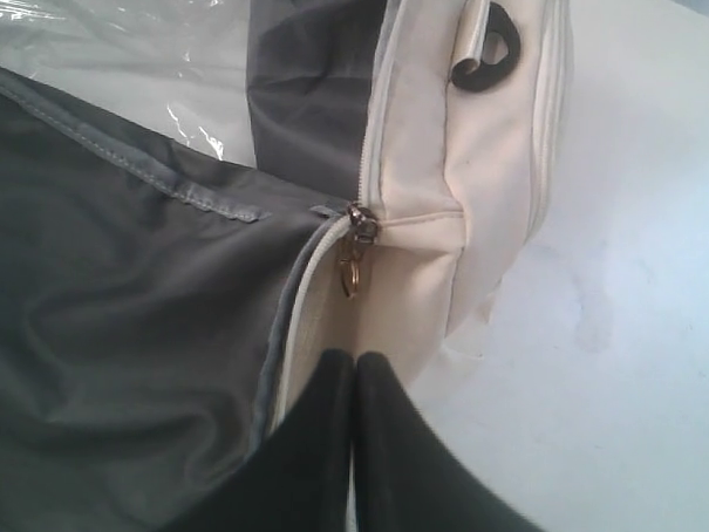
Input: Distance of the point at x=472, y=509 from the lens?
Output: It's roughly 6.8cm from the lens.
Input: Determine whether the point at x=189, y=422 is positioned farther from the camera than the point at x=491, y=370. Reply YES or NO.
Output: NO
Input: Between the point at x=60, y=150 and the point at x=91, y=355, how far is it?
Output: The distance is about 11.2cm.
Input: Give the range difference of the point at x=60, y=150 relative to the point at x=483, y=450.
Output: Close to -8.6cm.
